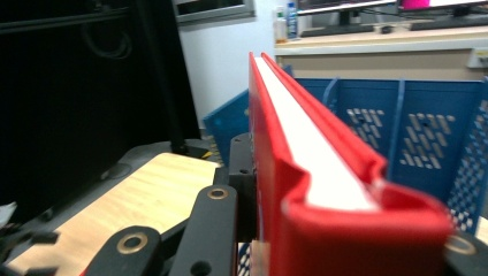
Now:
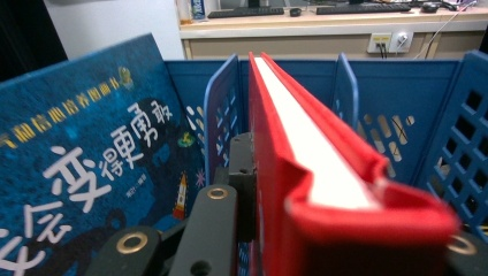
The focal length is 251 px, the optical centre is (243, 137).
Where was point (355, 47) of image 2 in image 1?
[452, 62]
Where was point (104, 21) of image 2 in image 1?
[215, 42]
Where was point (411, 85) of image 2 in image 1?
[449, 95]
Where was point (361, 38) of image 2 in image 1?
[461, 53]
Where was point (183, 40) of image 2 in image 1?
[277, 57]
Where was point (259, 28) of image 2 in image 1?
[348, 45]
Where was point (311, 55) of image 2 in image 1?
[400, 71]
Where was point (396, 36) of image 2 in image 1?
out of view
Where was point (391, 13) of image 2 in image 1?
out of view
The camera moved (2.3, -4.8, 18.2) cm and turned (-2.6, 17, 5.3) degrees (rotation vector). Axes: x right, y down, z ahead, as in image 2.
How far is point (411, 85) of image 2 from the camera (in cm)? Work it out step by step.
In image 1: (449, 95)
Lens distortion: small
Without the rotation = (449, 95) rotated by (2.6, -17, -5.3) degrees = (343, 78)
Parallax in x = 343 − 411 = -68 px
Pixels from centre = 343 − 243 = 100 px
Depth = (focal length × move right − pixels from centre × move ahead) ÷ parallax = (251 × 2.3 − 100 × 18.2) ÷ (-68) = (577.3 − 1820) ÷ (-68) = -1242.7 ÷ (-68) = 18.3 cm
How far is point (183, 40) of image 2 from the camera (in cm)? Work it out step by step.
In image 1: (277, 57)
Lens distortion: small
Without the rotation = (277, 57) rotated by (2.6, -17, -5.3) degrees = (194, 44)
Parallax in x = 194 − 183 = 11 px
Pixels from centre = 194 − 243 = -49 px
Depth = (focal length × move right − pixels from centre × move ahead) ÷ parallax = (251 × 2.3 − (-49) × 18.2) ÷ 11 = (577.3 − (-891.8)) ÷ 11 = 1469.1 ÷ 11 = 133.6 cm
